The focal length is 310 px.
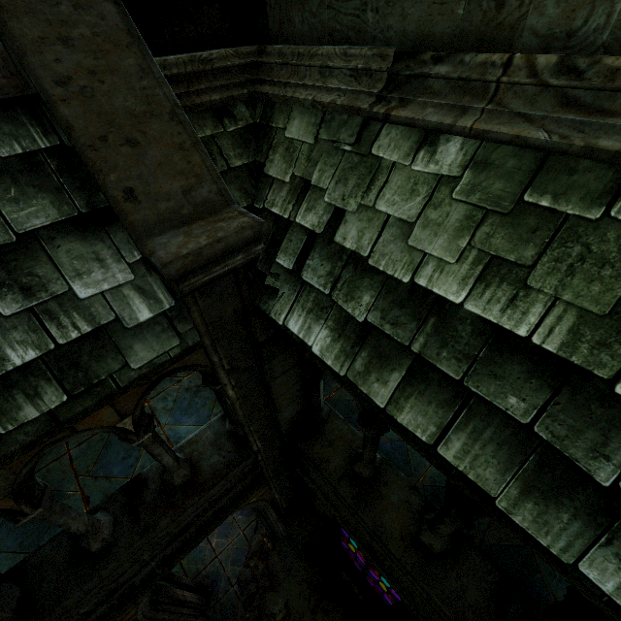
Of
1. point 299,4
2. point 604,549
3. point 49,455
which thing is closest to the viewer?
point 604,549

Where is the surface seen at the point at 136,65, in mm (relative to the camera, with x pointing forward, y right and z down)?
(1962, -1101, -1548)

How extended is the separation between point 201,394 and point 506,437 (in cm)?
546

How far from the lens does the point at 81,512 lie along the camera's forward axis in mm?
3244

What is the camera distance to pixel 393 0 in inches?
82.0

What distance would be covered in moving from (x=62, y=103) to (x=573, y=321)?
292 cm

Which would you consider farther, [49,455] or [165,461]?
[49,455]

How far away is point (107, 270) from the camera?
231 cm

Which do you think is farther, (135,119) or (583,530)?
(135,119)

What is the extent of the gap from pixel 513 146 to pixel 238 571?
1046cm

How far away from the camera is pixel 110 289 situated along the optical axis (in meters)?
2.31

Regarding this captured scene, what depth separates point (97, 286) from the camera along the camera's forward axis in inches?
89.7

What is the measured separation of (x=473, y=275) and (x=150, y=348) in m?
2.30

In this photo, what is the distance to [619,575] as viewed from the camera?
1289mm

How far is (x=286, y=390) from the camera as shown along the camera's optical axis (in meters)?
3.63

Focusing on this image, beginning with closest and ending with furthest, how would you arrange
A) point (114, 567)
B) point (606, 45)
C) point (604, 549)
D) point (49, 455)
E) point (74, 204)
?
1. point (604, 549)
2. point (606, 45)
3. point (74, 204)
4. point (114, 567)
5. point (49, 455)

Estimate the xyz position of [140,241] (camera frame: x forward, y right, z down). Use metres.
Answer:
(1.87, -1.02, -0.42)

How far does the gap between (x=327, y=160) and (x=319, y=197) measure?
288 mm

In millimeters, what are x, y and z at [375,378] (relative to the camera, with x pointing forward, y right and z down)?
(2021, 420, 445)

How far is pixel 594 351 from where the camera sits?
4.59ft

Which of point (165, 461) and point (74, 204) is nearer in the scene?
point (74, 204)

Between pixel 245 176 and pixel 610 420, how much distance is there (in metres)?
3.04

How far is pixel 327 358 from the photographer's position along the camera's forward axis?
2.26 m
